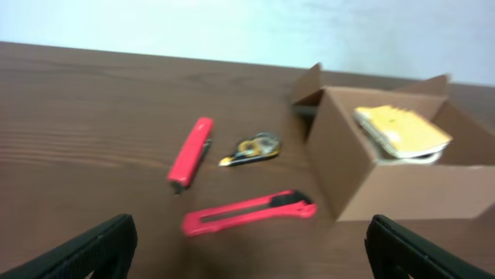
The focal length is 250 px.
Q1. you're the gripper. is the box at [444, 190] less than 100 millimeters from your fingertips? Return a boolean.
A1. false

